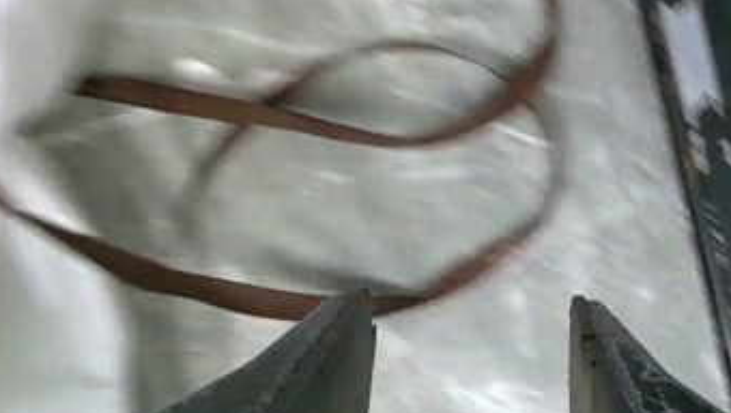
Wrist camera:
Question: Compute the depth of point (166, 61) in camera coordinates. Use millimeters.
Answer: about 287mm

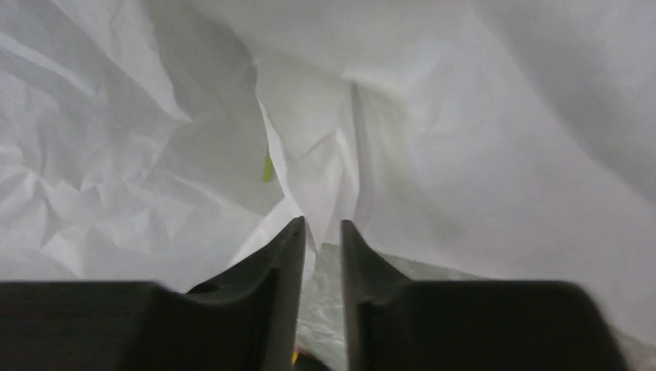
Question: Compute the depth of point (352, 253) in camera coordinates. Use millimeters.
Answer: about 101mm

